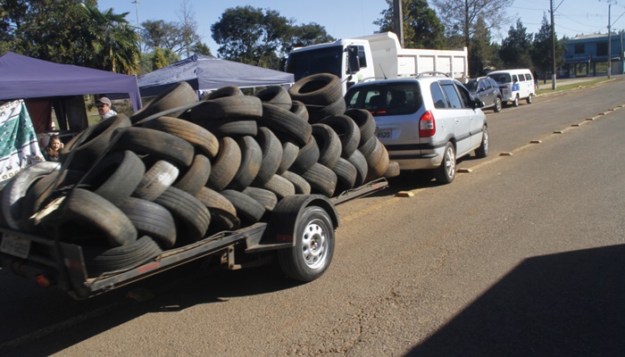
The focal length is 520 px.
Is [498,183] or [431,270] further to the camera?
[498,183]

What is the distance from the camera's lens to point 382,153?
21.8ft

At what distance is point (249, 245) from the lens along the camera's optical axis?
4.59 m

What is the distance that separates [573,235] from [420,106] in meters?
3.35

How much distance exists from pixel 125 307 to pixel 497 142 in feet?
40.6

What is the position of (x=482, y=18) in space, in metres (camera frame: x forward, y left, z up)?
(48.44, -15.84, 14.92)

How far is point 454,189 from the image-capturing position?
8719mm

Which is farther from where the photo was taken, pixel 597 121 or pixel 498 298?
pixel 597 121

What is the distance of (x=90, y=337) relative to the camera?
421 cm

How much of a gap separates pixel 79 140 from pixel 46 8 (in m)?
23.4

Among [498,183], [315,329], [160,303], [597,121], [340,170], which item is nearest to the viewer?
[315,329]

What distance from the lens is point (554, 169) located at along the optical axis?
394 inches

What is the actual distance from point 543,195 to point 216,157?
5.53 meters

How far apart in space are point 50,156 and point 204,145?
17.9ft

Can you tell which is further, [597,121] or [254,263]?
[597,121]

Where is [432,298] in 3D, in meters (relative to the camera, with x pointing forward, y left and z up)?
(4.50, -1.04, -1.04)

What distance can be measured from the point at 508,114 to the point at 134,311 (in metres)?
23.5

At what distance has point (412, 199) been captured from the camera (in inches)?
323

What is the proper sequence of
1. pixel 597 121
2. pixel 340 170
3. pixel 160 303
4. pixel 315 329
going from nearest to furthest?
1. pixel 315 329
2. pixel 160 303
3. pixel 340 170
4. pixel 597 121

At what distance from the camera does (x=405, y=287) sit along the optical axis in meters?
4.76

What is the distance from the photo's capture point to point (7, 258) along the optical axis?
4.35 m

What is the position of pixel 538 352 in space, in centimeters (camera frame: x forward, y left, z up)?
(355, -155, -119)

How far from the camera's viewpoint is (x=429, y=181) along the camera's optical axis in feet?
31.0
